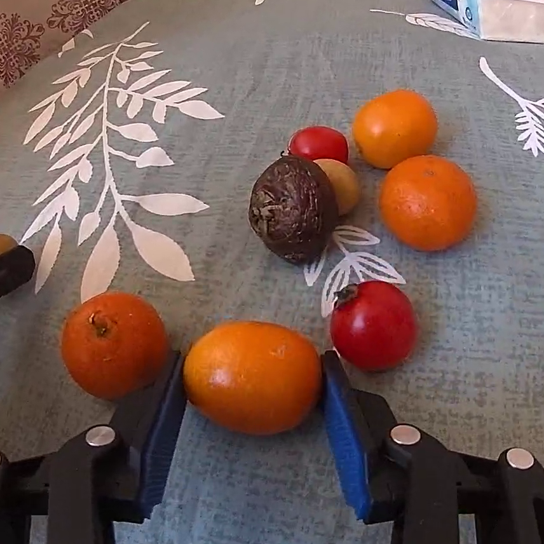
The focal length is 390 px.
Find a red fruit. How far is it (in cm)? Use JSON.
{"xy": [372, 319], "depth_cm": 11.3}
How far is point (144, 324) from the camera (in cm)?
12.7
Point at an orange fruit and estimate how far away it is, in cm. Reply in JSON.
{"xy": [428, 196], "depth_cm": 12.9}
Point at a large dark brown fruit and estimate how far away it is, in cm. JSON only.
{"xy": [293, 211], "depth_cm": 13.9}
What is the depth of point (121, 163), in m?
0.228
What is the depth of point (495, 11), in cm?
21.3
